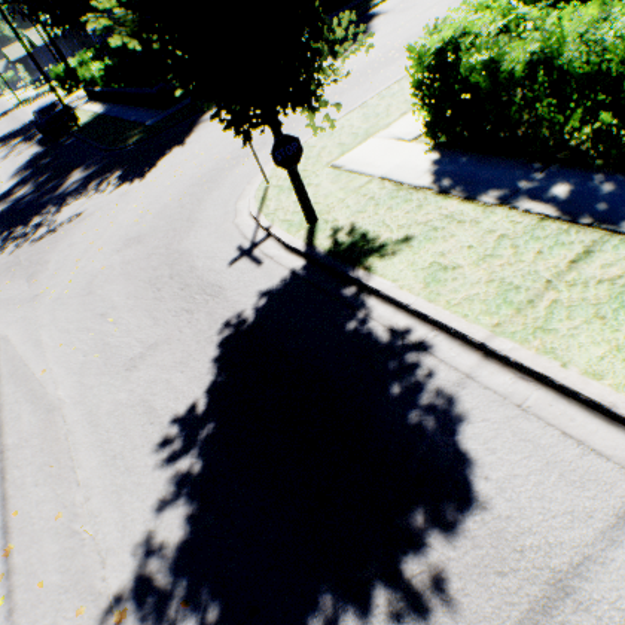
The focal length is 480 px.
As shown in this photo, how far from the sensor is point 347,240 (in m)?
7.47

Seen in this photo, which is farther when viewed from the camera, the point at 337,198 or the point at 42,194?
the point at 42,194

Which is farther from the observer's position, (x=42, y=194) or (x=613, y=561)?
(x=42, y=194)

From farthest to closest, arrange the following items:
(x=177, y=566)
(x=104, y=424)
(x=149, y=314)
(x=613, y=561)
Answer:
(x=149, y=314) > (x=104, y=424) > (x=177, y=566) > (x=613, y=561)

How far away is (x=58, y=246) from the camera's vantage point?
12752 mm

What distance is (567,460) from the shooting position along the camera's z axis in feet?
12.8

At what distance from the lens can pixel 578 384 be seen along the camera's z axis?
426 cm

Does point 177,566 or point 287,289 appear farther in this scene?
point 287,289

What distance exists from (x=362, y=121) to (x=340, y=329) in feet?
22.3

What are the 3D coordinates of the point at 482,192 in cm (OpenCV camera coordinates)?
(248, -174, 712)

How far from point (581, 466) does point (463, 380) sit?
1.32m

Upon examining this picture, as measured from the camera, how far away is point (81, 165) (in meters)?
19.4

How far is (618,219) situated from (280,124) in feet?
14.3

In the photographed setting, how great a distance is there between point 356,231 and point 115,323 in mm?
4524

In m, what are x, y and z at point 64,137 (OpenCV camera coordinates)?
(-13.99, -9.84, 26.78)

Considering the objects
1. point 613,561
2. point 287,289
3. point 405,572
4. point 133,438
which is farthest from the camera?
point 287,289

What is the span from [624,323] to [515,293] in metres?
1.08

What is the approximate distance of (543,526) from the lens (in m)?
3.60

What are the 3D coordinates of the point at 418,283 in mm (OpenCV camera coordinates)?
(1335, -361, 6076)

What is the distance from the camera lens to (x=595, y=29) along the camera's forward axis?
18.9 ft

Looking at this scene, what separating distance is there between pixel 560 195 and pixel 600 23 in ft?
6.34

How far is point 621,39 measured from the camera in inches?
218

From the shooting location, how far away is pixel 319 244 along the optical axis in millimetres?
7675
